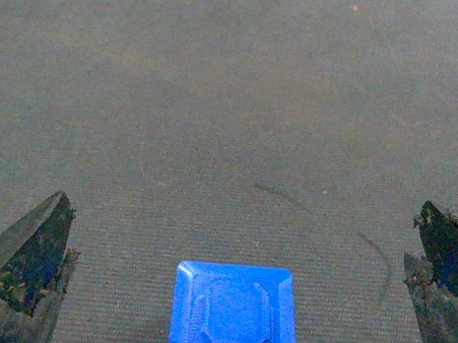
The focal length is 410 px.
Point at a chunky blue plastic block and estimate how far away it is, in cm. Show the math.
Pixel: (236, 310)
Edges: (174, 307), (293, 307)
Size in the image = 293 − 174 = 119 px
Physical size ≈ 4.1 cm
Depth = focal length × physical size ÷ size in the image = 410 × 4.1 ÷ 119 = 14.1 cm
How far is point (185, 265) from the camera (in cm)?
15.1
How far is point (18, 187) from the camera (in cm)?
26.9
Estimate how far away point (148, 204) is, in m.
0.26
